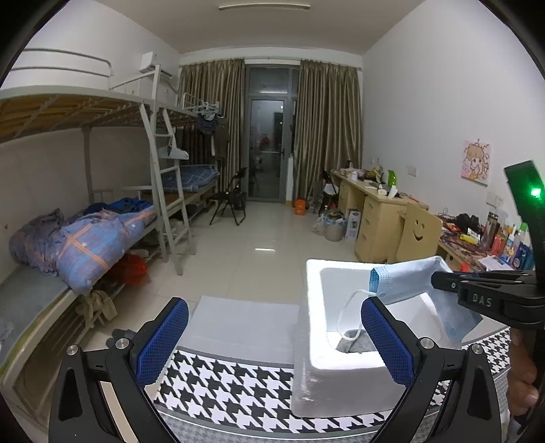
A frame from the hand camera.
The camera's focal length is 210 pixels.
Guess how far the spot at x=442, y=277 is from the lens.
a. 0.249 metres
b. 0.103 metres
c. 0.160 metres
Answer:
c
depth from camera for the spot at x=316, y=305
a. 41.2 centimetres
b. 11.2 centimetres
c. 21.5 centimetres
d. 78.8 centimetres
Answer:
c
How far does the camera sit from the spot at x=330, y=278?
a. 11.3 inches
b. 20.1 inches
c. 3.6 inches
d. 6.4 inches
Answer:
a
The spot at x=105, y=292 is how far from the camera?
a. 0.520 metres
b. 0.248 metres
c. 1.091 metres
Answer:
c
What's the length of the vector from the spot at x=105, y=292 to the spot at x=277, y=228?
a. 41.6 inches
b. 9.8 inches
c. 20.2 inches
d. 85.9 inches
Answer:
d
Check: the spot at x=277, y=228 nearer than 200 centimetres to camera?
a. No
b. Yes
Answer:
a
